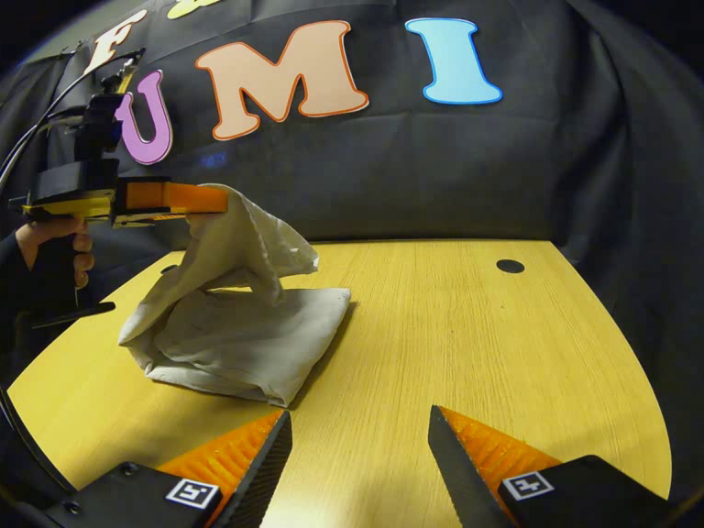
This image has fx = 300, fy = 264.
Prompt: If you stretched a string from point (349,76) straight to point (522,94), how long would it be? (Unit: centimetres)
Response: approx 34.7 centimetres

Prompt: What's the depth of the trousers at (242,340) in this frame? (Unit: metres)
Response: I'd say 0.356 metres.

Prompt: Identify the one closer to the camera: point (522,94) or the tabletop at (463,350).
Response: The tabletop at (463,350) is nearer.

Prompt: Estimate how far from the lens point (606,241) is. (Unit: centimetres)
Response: Somewhere near 51.3 centimetres.

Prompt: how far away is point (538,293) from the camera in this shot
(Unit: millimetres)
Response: That's 415 millimetres.

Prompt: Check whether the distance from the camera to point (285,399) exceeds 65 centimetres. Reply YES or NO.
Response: NO.

